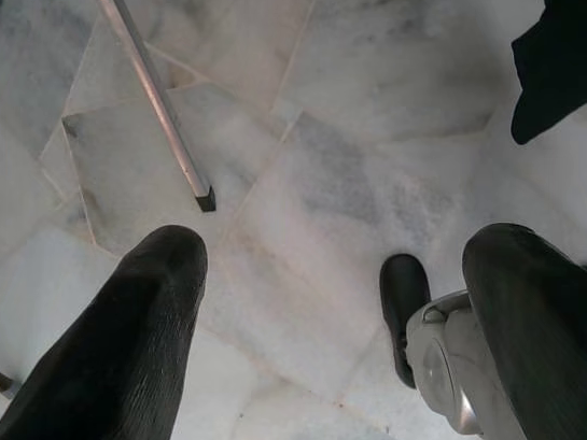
* **the pale marble floor seen at (313, 110) depth estimate:** 63.5 cm.
* **depth order the point at (484, 286) vs the point at (172, 70) - farther:** The point at (172, 70).
* **the point at (47, 236) z-depth:** 66.0 cm.
* **the point at (320, 148) observed depth:** 63.3 cm.
* **depth reading for the point at (233, 280):** 63.7 cm.
